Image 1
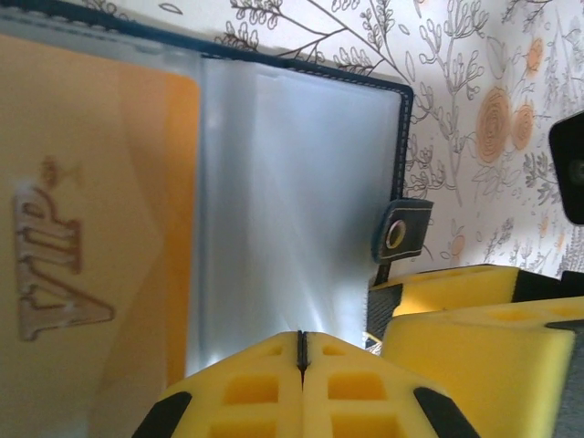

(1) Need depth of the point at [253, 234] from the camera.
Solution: 104 mm, roughly.
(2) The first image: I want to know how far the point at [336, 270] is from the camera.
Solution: Around 130 mm.
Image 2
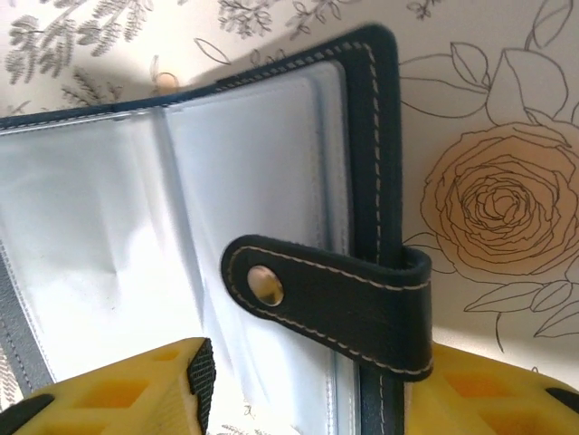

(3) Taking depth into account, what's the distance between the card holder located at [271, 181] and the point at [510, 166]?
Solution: Straight line: 60 mm.
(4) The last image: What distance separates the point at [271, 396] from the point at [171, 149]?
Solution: ~99 mm
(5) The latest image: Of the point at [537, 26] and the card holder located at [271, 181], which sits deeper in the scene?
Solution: My answer is the card holder located at [271, 181].
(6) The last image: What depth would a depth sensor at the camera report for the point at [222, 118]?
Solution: Its depth is about 103 mm.
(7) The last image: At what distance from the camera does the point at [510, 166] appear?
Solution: Approximately 83 mm.
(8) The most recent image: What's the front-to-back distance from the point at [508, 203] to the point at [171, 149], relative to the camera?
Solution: That's about 31 mm.
